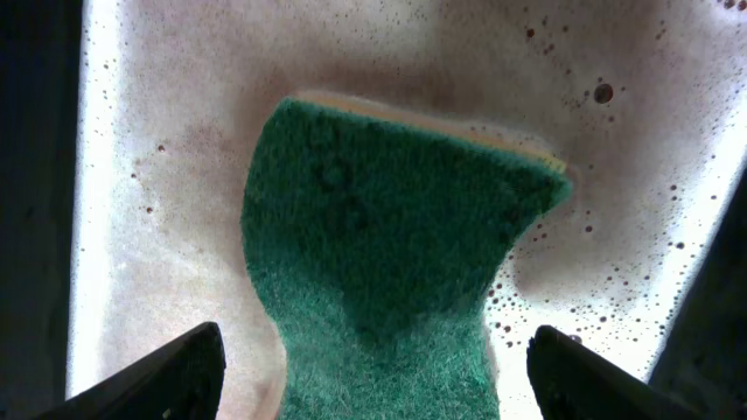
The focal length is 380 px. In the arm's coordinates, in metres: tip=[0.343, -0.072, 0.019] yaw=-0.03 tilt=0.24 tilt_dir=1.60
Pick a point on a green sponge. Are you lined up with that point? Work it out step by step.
Green sponge: pixel (385, 291)
Going straight down, the gripper lands at: (373, 344)
Offset right in the image ≈ 0.003 m
Offset up in the image ≈ 0.017 m
Image right, in the arm's axes = (cos(yaw), sin(yaw)) = (cos(-0.03), sin(-0.03)) = (1.000, -0.030)
Image up, in the arm's axes = (-sin(yaw), cos(yaw)) = (0.030, 1.000)
Move = offset right × image right + offset up × image up = 0.003 × (1.000, -0.030) + 0.017 × (0.030, 1.000) = (0.004, 0.017) m
Goal = tip + move = (0.343, -0.072) + (0.004, 0.017) = (0.347, -0.055) m
Length of the move = √(0.004² + 0.017²) = 0.017 m
Lined up (within 0.02 m)? 0.017 < 0.02, so yes
